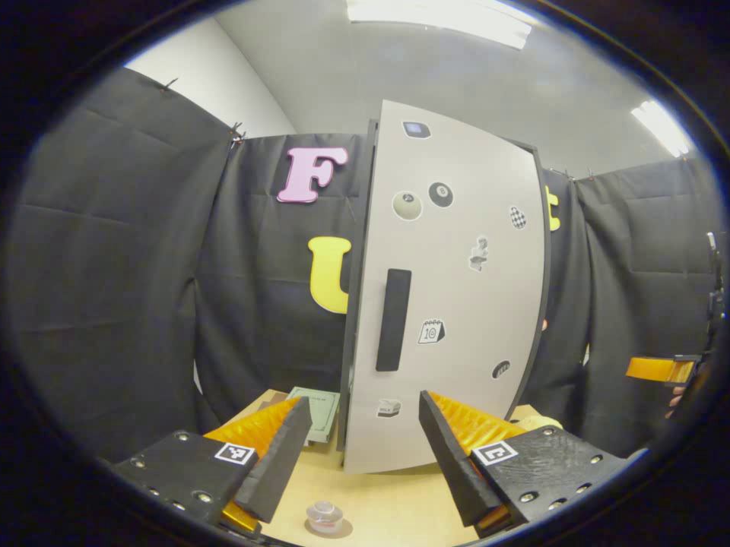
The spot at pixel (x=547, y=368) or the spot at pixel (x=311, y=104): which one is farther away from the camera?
the spot at pixel (x=311, y=104)
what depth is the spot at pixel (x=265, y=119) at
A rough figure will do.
193 centimetres
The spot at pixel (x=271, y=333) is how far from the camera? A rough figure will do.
92 centimetres
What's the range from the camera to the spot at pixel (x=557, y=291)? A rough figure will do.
85 centimetres
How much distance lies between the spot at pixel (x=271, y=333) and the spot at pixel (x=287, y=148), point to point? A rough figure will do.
102 centimetres
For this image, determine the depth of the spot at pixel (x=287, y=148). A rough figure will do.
105 centimetres
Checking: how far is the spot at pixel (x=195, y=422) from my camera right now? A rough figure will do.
72 centimetres
